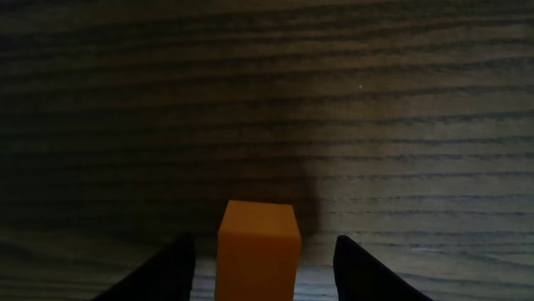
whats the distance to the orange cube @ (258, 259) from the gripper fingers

17 mm.

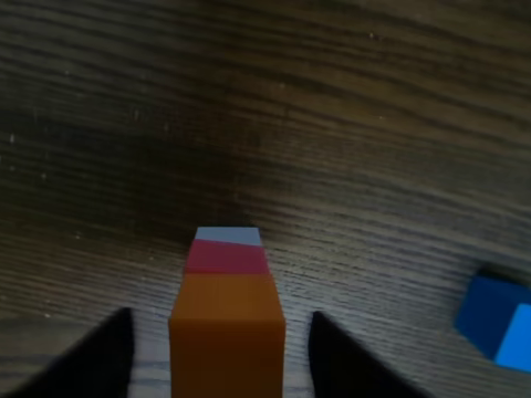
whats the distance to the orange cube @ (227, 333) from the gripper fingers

17 mm.

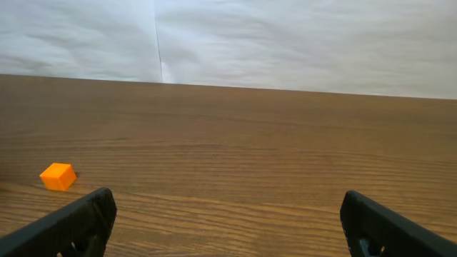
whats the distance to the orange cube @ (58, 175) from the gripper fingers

311 mm.

